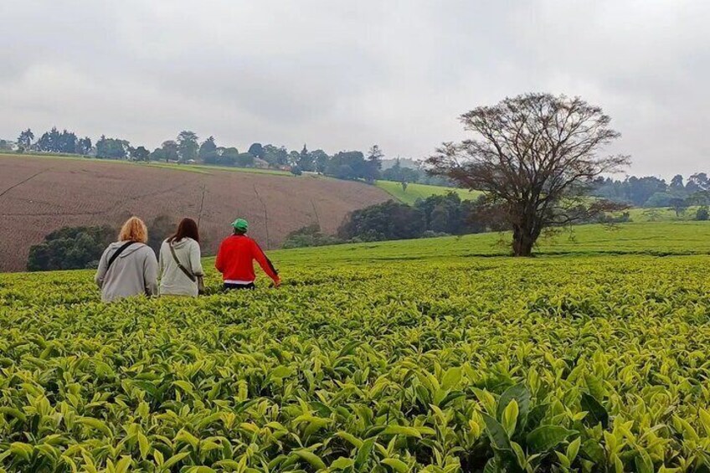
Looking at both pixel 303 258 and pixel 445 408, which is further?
pixel 303 258

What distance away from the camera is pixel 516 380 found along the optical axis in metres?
2.62

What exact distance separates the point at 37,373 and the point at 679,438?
296 centimetres

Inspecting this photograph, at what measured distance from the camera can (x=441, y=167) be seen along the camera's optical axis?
1476 inches

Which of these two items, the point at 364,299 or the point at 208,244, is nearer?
the point at 364,299

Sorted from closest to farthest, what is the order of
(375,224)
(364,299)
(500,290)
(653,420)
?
(653,420) < (364,299) < (500,290) < (375,224)

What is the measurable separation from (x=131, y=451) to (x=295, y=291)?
5.71 meters

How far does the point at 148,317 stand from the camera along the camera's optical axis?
5.31 metres

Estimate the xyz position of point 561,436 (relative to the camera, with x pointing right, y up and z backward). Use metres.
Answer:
(0.66, -0.64, -1.80)

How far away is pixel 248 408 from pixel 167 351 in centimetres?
144

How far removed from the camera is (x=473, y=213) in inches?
1449

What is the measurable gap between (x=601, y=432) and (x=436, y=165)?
3644cm

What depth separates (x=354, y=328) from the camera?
4.78 metres

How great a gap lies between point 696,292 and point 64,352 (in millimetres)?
7067

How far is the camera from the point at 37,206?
210 feet

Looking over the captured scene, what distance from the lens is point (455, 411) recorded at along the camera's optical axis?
2.21 m

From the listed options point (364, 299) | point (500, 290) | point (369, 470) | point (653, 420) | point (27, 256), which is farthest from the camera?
point (27, 256)

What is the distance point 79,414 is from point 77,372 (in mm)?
646

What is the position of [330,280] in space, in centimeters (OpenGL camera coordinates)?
(-53, -95, -1220)

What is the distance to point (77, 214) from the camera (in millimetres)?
63719

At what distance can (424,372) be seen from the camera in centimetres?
264

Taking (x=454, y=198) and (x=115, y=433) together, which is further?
(x=454, y=198)

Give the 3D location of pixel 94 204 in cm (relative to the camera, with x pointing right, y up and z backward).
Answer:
(-3112, 380, -6769)
